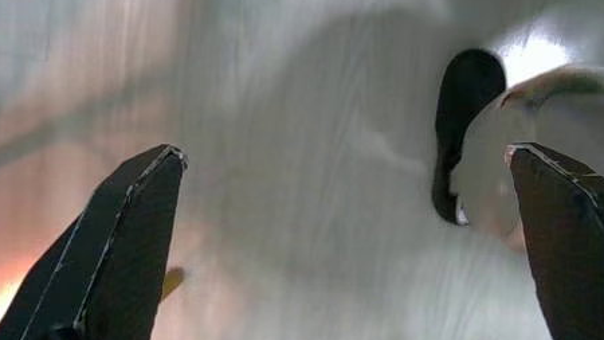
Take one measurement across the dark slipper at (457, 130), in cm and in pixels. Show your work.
Physical size ~ 18.0 cm
Edges: (432, 202), (485, 52)
Size in the image = sqrt((485 - 432)**2 + (202 - 52)**2) = 159 px
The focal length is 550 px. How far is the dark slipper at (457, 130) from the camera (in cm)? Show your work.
Distance = focal length * physical size / size in the image = 550 * 18.0 / 159 = 62.3 cm
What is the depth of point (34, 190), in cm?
73.0
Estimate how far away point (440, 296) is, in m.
0.657
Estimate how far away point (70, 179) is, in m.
0.717
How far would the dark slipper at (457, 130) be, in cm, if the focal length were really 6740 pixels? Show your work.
Distance = focal length * physical size / size in the image = 6740 * 18.0 / 159 = 763.0 cm
